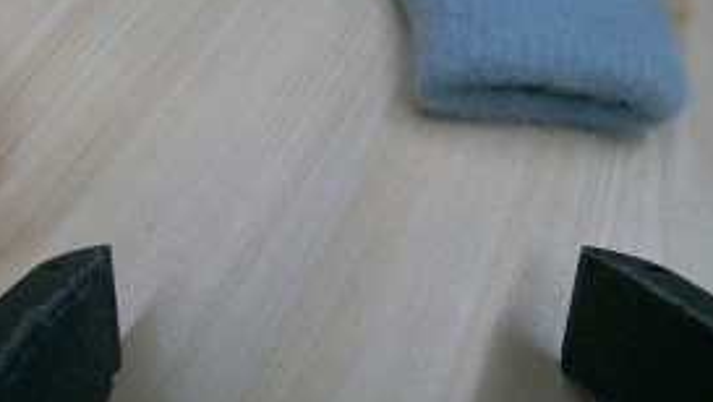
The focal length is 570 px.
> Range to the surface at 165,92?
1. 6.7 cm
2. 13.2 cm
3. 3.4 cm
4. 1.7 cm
2.
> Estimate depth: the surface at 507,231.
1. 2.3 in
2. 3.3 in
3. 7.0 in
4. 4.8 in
4.
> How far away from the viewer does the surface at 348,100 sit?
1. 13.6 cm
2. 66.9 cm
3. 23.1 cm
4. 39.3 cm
1.
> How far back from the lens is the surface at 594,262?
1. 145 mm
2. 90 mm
2.
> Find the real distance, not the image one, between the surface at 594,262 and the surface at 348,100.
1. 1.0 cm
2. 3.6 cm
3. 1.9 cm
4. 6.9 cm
4.
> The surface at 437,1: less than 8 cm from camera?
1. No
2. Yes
1.
